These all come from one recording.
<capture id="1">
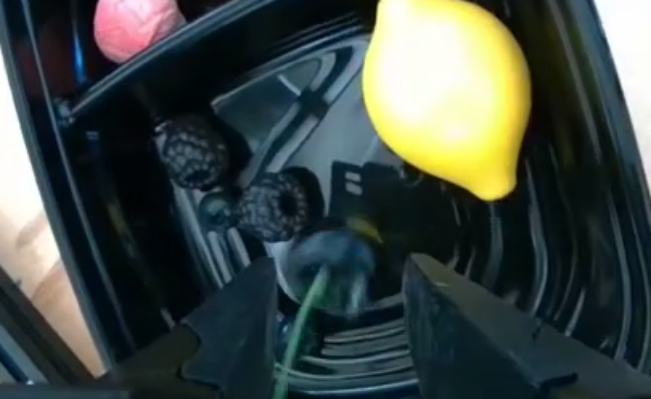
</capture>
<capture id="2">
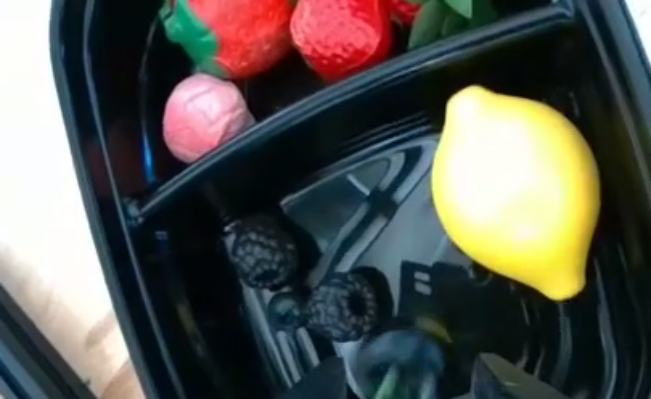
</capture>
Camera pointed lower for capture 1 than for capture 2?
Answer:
Yes
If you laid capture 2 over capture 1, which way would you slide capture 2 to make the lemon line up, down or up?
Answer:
Up
